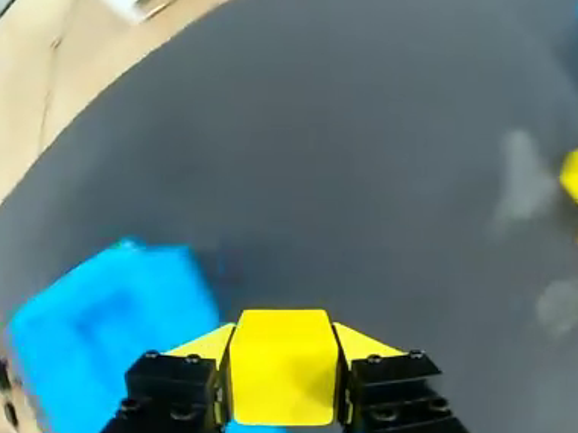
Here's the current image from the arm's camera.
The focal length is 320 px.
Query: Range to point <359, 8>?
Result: 20.9 centimetres
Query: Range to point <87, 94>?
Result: 112.5 centimetres
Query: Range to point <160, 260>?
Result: 17.5 centimetres
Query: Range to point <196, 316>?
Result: 18.3 centimetres
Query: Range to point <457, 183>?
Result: 19.3 centimetres
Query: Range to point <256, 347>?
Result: 9.8 centimetres
